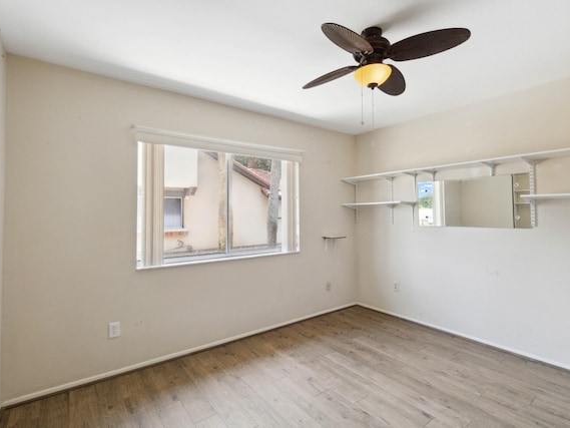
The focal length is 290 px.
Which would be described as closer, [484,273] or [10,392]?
[10,392]

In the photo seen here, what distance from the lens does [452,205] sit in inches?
127

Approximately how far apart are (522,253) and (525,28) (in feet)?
6.46

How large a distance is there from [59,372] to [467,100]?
177 inches

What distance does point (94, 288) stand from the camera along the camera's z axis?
2.38 metres

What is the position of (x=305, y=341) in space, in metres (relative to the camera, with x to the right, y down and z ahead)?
(0.22, 1.38, 3.11)

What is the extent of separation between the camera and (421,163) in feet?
11.6

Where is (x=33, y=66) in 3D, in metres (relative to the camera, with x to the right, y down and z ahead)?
(-1.89, -1.11, 2.19)

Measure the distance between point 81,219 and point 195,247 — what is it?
1233 mm

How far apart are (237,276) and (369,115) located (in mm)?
2460

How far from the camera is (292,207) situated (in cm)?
367

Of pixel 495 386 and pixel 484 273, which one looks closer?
pixel 495 386

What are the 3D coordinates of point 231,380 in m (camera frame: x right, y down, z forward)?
(-0.44, 1.39, 2.39)

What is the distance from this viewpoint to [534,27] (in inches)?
70.9

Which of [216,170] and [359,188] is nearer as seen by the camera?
[216,170]

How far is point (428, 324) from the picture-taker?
343cm

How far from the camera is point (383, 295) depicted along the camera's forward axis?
3.95 meters

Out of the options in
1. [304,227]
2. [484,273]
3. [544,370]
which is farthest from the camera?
[304,227]

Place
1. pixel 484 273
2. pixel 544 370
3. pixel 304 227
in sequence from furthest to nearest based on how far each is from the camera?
1. pixel 304 227
2. pixel 484 273
3. pixel 544 370

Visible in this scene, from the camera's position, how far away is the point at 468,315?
10.2 ft

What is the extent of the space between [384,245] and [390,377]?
1872mm

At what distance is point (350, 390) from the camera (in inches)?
88.0

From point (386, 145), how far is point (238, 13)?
9.19 ft
